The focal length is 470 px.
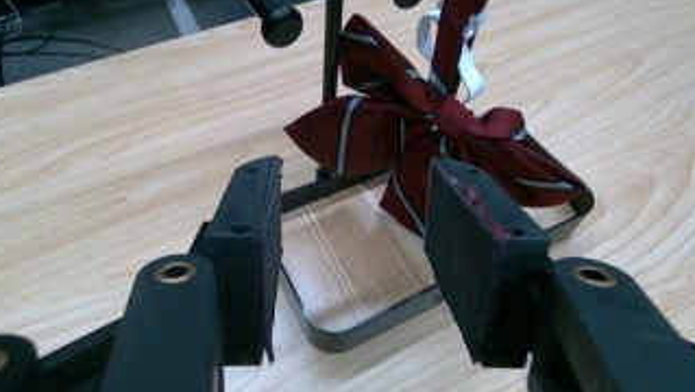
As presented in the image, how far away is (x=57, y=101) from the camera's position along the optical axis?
379 millimetres

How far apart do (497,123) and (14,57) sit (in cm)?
163.8

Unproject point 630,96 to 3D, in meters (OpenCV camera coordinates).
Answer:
(0.241, -0.085, 0.418)

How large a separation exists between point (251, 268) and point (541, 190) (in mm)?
181

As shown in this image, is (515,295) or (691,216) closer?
(515,295)

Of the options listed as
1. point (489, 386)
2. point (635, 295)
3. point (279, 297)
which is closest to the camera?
point (635, 295)

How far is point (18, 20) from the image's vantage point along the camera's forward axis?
1463 millimetres

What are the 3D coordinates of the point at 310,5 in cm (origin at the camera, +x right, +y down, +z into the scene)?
(-3.9, -20.2, 48.7)

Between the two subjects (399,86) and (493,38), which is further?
(493,38)

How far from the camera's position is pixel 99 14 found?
4.998ft

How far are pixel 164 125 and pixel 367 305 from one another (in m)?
0.219

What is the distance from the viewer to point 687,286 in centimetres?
30.8

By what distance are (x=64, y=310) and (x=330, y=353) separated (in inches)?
6.28

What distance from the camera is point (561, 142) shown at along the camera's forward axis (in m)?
0.379

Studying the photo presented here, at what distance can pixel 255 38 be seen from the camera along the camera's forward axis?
17.56 inches

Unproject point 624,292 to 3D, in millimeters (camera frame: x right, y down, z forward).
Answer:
(37, 13, 68)

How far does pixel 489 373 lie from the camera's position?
267 millimetres

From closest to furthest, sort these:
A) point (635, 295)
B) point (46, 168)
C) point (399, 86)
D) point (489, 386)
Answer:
1. point (635, 295)
2. point (399, 86)
3. point (489, 386)
4. point (46, 168)

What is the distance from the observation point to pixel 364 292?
281mm

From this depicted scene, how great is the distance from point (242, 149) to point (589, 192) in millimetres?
240

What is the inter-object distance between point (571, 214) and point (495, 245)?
0.916 feet

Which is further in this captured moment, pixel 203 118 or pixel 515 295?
pixel 203 118

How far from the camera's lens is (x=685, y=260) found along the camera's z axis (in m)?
0.319
